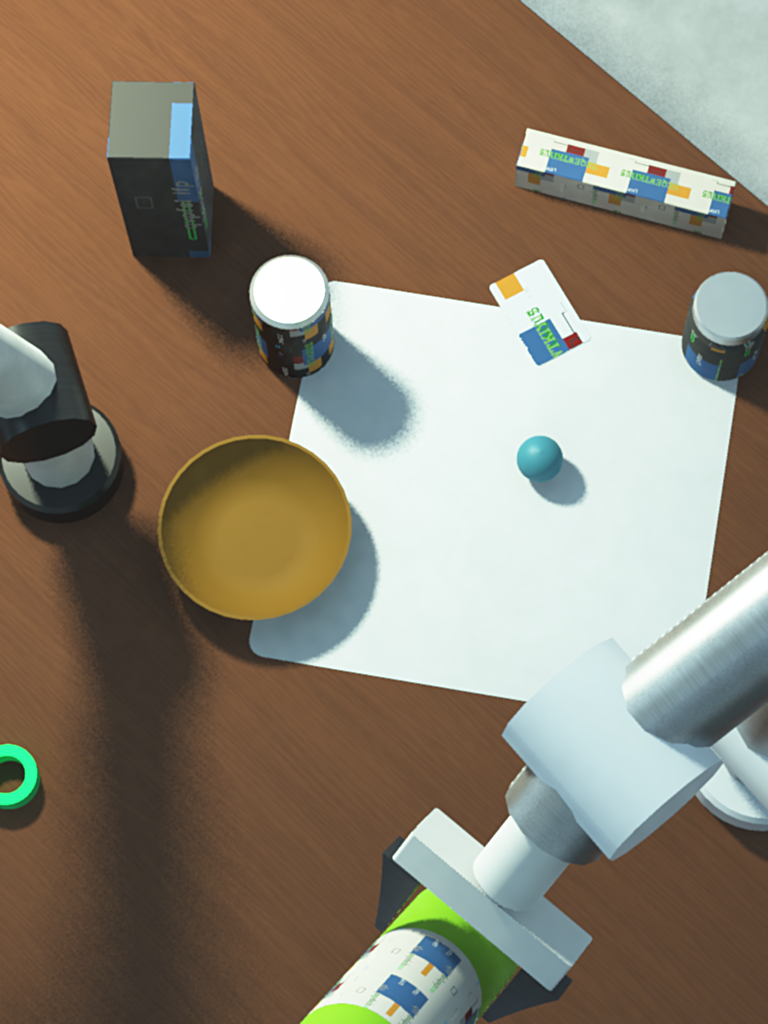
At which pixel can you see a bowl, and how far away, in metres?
[254,527], 2.254 metres

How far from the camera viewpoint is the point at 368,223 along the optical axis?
234.4cm

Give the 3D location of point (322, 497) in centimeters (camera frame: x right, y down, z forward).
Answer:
(-5.2, -1.2, 224.7)

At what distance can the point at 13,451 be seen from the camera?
209.0 cm

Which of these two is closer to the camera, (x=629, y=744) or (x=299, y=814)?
(x=629, y=744)

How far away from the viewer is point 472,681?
2214 mm

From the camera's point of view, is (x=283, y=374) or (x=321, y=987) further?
(x=283, y=374)

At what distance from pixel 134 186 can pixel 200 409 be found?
0.209 m

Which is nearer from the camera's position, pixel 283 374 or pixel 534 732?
pixel 534 732

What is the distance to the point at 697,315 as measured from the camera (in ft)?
7.250

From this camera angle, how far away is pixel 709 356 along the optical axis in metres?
2.240

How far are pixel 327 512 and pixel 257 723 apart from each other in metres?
0.188

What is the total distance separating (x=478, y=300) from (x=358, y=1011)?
2.645 feet

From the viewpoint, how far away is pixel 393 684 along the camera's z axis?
87.19 inches

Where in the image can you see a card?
[539,312]

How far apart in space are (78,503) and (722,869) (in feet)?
2.013

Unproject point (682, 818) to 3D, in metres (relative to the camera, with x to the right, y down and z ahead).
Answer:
(0.244, 0.251, 2.175)

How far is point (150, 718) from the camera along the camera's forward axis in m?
2.209

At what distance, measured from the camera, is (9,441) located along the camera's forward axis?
2068 millimetres
